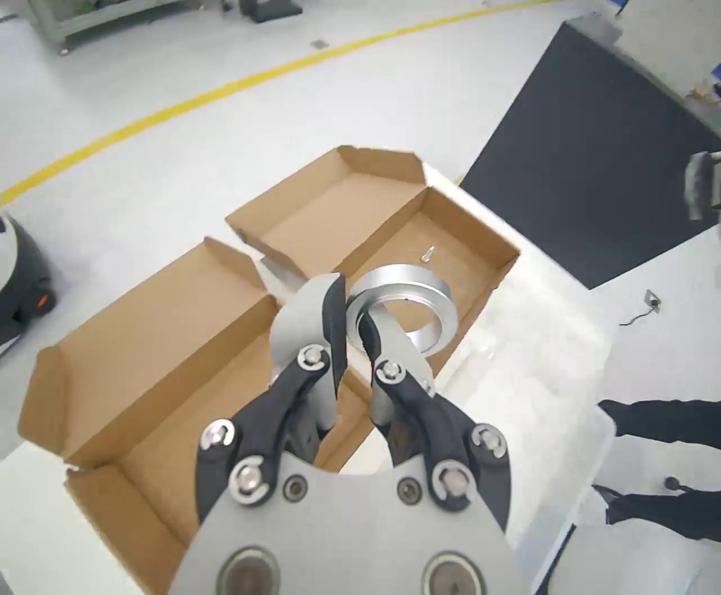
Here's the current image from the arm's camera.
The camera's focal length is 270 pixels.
What depth would a depth sensor at the camera report for the spot at pixel (58, 288)? Answer in a sentence.
From the viewpoint of this photo, the spot at pixel (58, 288) is 42.0 in away.
Does the spot at pixel (478, 150) lie beyond 40 in of the camera?
yes
What's the range from the camera to the spot at pixel (396, 272)? Answer in a sentence.
Measured from the camera, the spot at pixel (396, 272) is 4.8 in away.
What's the length of the vector from the spot at pixel (265, 62) to the spot at pixel (478, 150)? Answer in a sentence.
In the real scene, the spot at pixel (265, 62) and the spot at pixel (478, 150) are separated by 64.9 in, point to point.
Is the spot at pixel (393, 477) less than 4 in away from where the picture was taken?
yes
Find which of the spot at pixel (548, 488) and the spot at pixel (194, 531) lies farther from the camera. Answer in a sentence.
Of the spot at pixel (548, 488) and the spot at pixel (194, 531), the camera is farther from the spot at pixel (548, 488).
